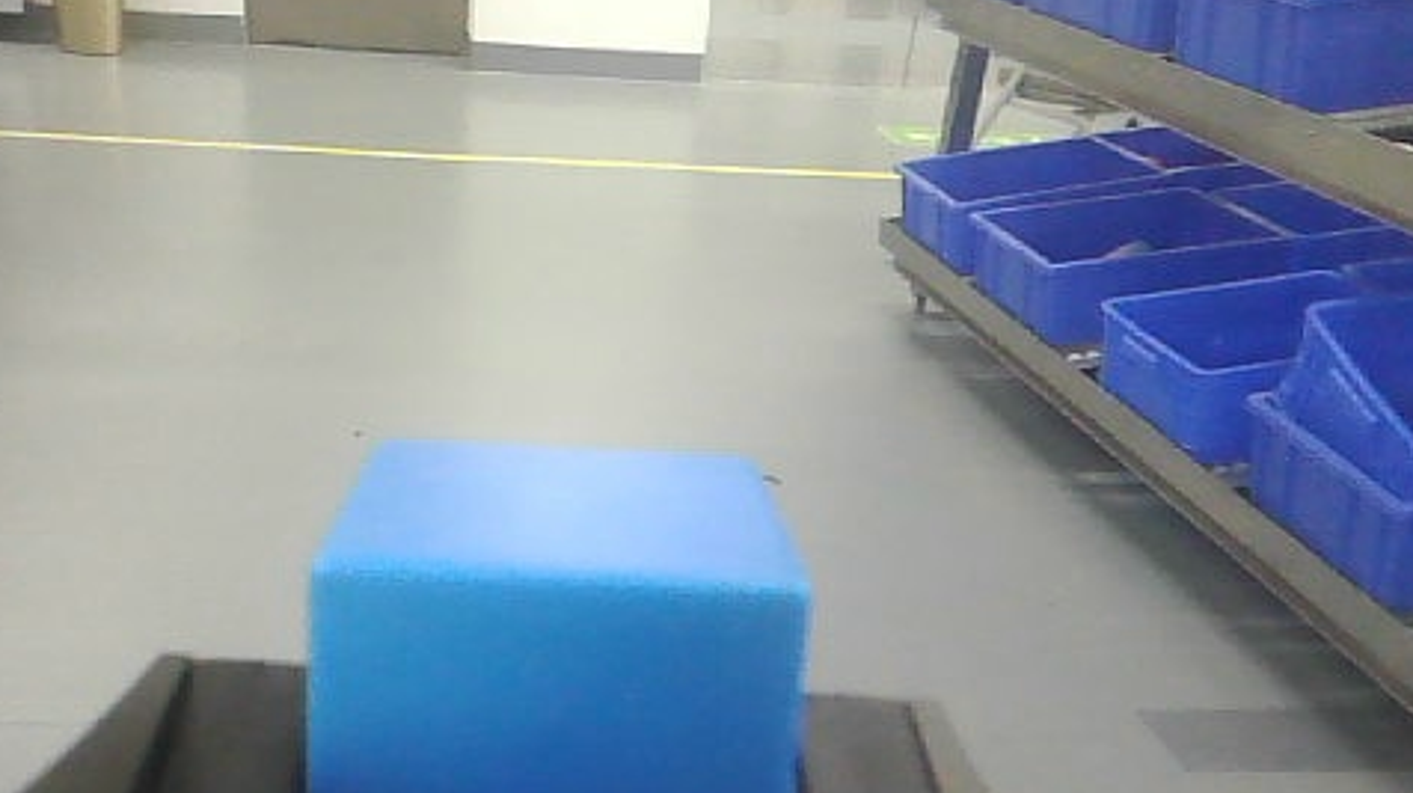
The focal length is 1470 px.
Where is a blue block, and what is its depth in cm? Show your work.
Pixel: (559, 637)
Opposite edges: (308, 717), (798, 742)
Size in pixels = √((798 - 308)² + (742 - 717)²) = 491 px
Real size ≈ 3.3 cm
Distance = focal length · real size / size in pixels = 1470 · 3.3 / 491 = 9.9 cm
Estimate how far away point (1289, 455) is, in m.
1.938
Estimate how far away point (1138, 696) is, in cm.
197.9
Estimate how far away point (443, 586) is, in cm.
9.4
